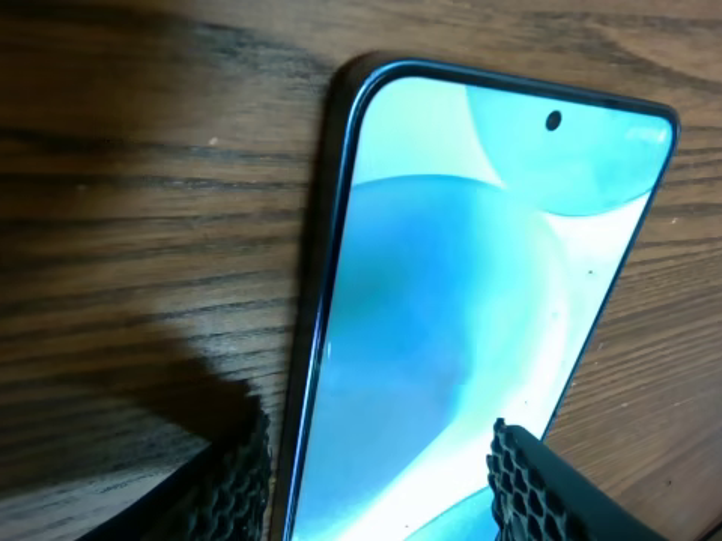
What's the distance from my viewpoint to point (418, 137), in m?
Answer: About 0.074 meters.
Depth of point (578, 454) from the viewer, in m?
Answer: It's 0.175 meters away.
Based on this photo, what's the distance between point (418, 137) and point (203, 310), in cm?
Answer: About 4.5 centimeters, straight-line.
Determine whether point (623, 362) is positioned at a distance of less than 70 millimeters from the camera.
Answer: no
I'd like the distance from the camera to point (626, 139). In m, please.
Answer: The camera is 0.094 meters from point (626, 139).
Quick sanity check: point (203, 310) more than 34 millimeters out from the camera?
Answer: yes
